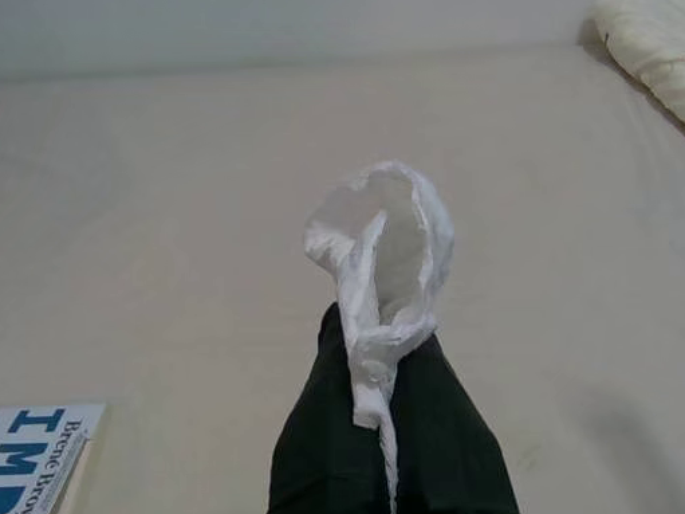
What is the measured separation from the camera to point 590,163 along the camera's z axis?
707 mm

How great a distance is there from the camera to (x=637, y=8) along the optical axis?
0.88 meters

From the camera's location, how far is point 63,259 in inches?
23.36

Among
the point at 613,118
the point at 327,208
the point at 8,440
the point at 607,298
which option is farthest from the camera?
the point at 613,118

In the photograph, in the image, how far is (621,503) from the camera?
0.39 m

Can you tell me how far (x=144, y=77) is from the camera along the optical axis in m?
0.91

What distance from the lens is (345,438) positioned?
0.208 feet

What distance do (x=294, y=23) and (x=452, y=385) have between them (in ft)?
3.02

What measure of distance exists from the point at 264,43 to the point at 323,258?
0.90m

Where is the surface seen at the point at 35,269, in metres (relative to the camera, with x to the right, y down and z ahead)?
(-0.333, 0.013, 0.583)

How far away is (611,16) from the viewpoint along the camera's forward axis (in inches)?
34.99

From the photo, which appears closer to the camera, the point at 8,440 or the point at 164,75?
the point at 8,440

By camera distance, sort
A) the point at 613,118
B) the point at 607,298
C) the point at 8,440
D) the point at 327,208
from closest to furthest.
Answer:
the point at 327,208
the point at 8,440
the point at 607,298
the point at 613,118

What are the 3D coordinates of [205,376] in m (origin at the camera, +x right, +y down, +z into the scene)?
(-0.121, 0.105, 0.480)

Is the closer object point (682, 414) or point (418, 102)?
point (682, 414)

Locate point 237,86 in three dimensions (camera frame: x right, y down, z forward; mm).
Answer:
(-170, -275, 880)

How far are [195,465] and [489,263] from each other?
34.6 cm

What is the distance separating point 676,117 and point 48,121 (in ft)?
3.00

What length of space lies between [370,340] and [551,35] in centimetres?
102.6

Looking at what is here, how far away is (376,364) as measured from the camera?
0.07 metres

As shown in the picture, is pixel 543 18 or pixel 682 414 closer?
pixel 682 414

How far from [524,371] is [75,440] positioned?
0.37 meters

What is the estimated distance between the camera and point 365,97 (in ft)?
2.78
